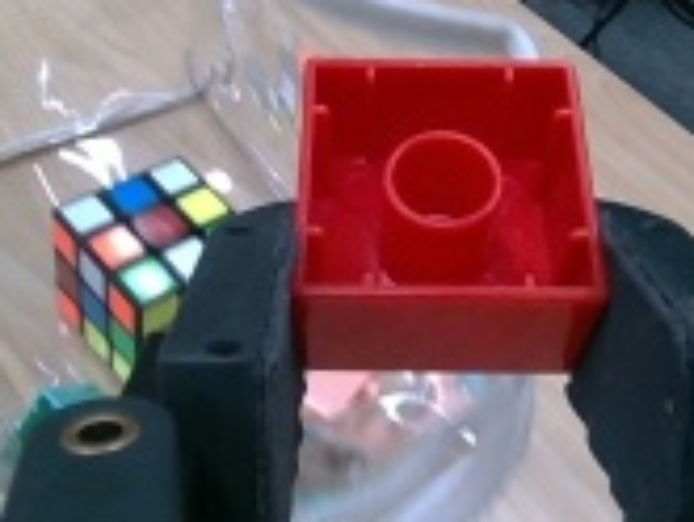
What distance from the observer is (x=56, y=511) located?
0.062 meters

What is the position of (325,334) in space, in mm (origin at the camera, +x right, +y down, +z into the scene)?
(-2, 7, 95)

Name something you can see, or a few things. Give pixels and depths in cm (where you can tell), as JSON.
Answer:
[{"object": "red brick", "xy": [443, 208]}, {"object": "puzzle cube", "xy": [128, 246], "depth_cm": 32.5}]

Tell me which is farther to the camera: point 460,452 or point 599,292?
point 460,452

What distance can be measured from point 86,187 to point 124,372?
108 mm

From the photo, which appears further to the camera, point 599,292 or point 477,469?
point 477,469

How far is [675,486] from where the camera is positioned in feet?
0.253

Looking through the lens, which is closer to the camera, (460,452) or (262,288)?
(262,288)

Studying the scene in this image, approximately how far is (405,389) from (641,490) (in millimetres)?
290

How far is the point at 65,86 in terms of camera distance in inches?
18.00

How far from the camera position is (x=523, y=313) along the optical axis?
92 millimetres

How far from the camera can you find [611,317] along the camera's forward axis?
8.9 centimetres

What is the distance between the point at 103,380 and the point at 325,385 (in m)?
0.088

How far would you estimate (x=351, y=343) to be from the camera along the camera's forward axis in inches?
3.81

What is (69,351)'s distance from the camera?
0.360 meters

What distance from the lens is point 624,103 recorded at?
0.527 meters

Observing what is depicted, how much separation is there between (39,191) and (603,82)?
0.326 m

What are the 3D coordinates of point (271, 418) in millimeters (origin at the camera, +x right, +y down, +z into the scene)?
(-6, 13, 76)
